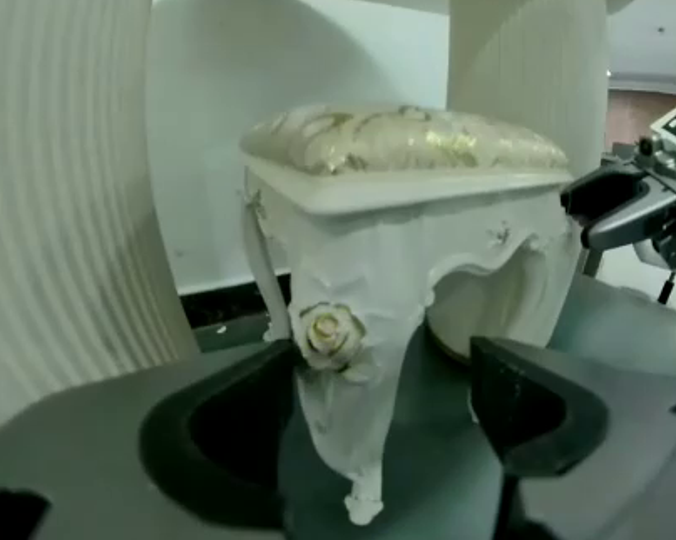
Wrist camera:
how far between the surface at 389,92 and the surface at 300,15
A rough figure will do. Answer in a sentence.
My estimate is 287 mm.

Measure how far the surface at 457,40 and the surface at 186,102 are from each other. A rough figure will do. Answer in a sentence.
They're about 503 mm apart.

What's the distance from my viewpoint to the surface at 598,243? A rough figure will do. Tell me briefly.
Depth: 141 mm.

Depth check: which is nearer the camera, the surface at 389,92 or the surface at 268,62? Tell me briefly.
Looks like the surface at 268,62.

